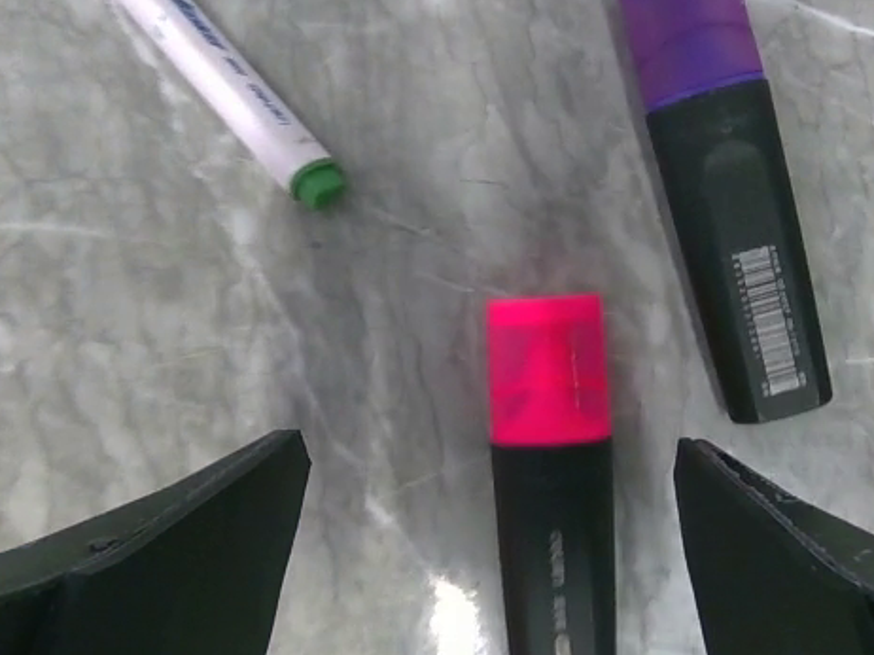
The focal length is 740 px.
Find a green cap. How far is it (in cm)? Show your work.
Pixel: (316, 184)
Edges: (297, 198), (339, 169)
Apparent size = √((339 − 297)² + (198 − 169)²) = 51 px
Real size ≈ 1.2 cm
Distance from the camera = focal length × real size ÷ apparent size = 740 × 1.2 ÷ 51 = 17.4 cm
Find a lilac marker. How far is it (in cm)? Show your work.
Pixel: (706, 95)
Edges: (668, 195), (786, 165)
Apparent size = √((786 − 668)² + (195 − 165)²) = 122 px
Real size ≈ 2.6 cm
Distance from the camera = focal length × real size ÷ apparent size = 740 × 2.6 ÷ 122 = 15.8 cm
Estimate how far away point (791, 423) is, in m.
0.178
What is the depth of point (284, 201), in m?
0.177
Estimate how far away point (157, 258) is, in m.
0.178
